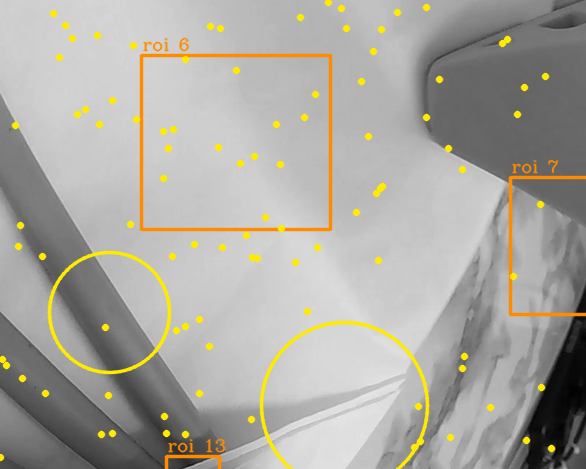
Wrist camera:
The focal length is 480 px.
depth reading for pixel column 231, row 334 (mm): 95
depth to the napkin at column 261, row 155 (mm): 97
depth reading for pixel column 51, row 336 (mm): 70
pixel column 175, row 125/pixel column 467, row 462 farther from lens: pixel column 467, row 462
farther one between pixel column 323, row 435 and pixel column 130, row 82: pixel column 323, row 435
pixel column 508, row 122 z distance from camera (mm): 74
